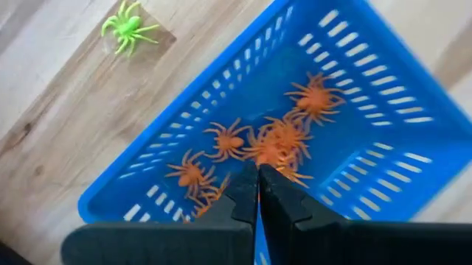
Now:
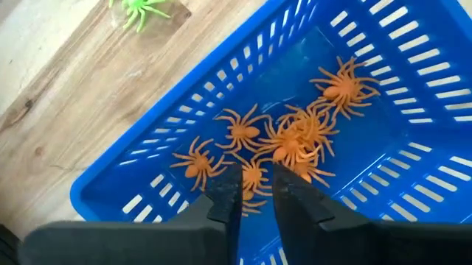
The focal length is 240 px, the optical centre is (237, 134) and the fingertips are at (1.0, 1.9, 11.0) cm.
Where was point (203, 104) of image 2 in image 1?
[191, 120]
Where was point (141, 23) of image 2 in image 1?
[131, 49]
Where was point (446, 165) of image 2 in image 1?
[403, 160]
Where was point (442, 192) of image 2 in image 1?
[400, 184]
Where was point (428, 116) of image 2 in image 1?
[386, 119]
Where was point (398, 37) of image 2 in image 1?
[353, 55]
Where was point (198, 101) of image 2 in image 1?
[186, 118]
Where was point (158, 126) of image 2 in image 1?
[153, 142]
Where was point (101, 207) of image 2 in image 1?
[106, 217]
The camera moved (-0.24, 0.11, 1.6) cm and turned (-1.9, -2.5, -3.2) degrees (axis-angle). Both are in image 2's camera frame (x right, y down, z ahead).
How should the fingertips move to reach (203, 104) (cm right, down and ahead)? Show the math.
Match in image 1: (191, 120)
Lens distortion: small
Without the rotation = (191, 120) rotated by (1.9, 2.5, 3.2) degrees = (203, 110)
Parallax in y = 110 - 104 = 6 px, too small to triangulate
Depth ≈ 11.9 cm
Right of the camera = (x - centre x) · depth / focal length = (203 - 237) · 11.9 / 240 = -1.7 cm
Down from the camera = (y - centre y) · depth / focal length = (104 - 134) · 11.9 / 240 = -1.5 cm
Offset = (right, down, depth) - fingertips = (-1.7, -1.5, 11.9) - (1.0, 1.9, 11.0) = (-2.7, -3.4, 0.9) cm
Between the fingers? no
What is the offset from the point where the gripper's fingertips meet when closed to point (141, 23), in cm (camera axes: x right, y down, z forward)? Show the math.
Match in image 1: (131, 49)
Lens distortion: small
Without the rotation = (131, 49) rotated by (1.9, 2.5, 3.2) degrees = (147, 36)
Parallax in y = 36 - 23 = 13 px
Pixels from centre = 36 - 134 = -98 px
Depth = (focal length · move down - pixels from centre · move ahead) / parallax = (240 · 0.11 - (-98) · 1.6) / 13 = (26.4 - (-156.8)) / 13 = 183.2 / 13 = 14.1 cm
Right of the camera = (x - centre x) · depth / focal length = (141 - 237) · 14.1 / 240 = -5.6 cm
Down from the camera = (y - centre y) · depth / focal length = (23 - 134) · 14.1 / 240 = -6.5 cm
Offset = (right, down, depth) - fingertips = (-5.6, -6.5, 14.1) - (1.0, 1.9, 11.0) = (-6.6, -8.4, 3.1) cm
Between the fingers? no
